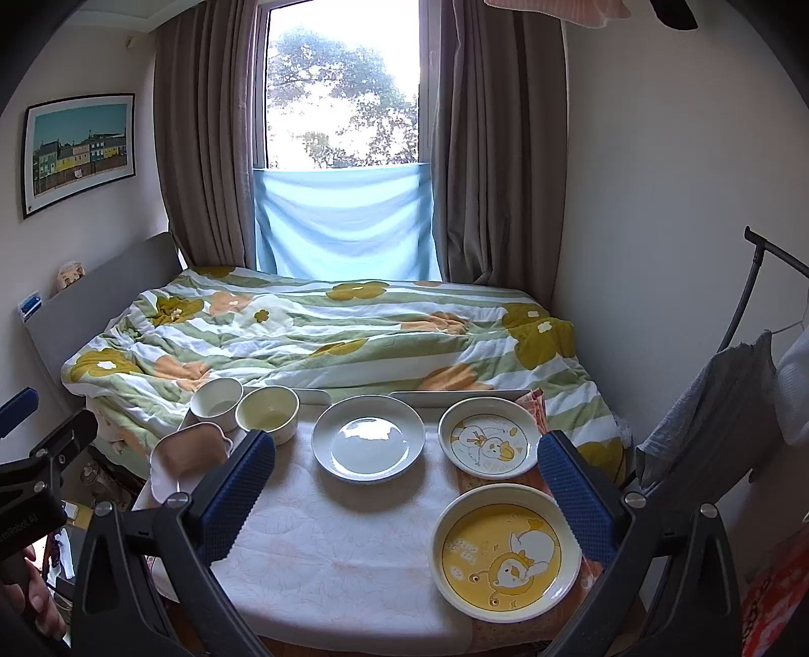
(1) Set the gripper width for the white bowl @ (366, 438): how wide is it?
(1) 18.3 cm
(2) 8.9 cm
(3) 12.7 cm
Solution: 1
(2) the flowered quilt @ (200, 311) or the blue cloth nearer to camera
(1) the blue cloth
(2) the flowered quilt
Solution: 2
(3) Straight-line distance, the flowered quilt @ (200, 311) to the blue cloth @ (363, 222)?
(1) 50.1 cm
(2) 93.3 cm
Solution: 2
